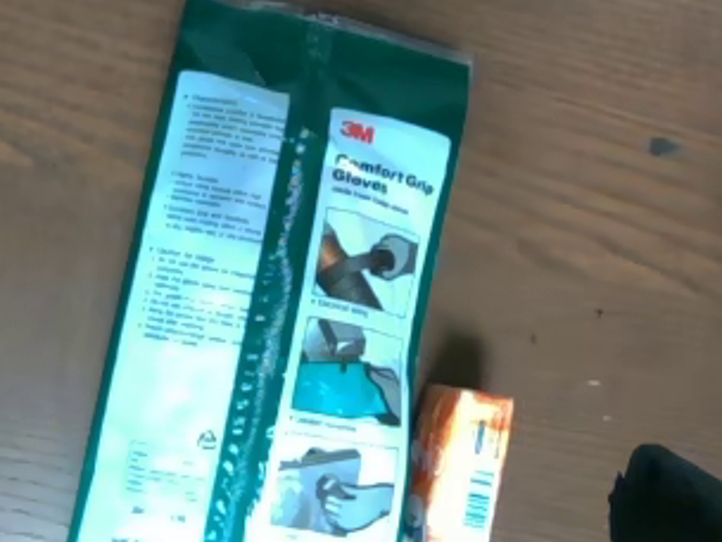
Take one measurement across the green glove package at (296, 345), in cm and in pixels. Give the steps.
True size ≈ 12.8 cm
Endpoints: (119, 312), (414, 367)
Size in pixels = √((414 - 119)² + (367 - 312)²) = 300 px
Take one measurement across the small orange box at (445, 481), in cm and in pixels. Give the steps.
True size ≈ 3.5 cm
Endpoints: (414, 475), (498, 491)
Size in pixels = √((498 - 414)² + (491 - 475)²) = 86 px
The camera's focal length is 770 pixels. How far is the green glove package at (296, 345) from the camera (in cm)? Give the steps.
Depth = focal length × true size / size in pixels = 770 × 12.8 / 300 = 32.9 cm
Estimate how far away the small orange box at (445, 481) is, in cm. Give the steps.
Depth = focal length × true size / size in pixels = 770 × 3.5 / 86 = 31.3 cm
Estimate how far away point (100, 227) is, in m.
0.36
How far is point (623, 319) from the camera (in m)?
0.39
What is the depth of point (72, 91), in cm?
37.3
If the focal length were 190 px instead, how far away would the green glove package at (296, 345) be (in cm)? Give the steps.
Depth = focal length × true size / size in pixels = 190 × 12.8 / 300 = 8.1 cm
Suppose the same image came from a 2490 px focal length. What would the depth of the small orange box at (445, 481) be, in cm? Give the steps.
Depth = focal length × true size / size in pixels = 2490 × 3.5 / 86 = 101.3 cm
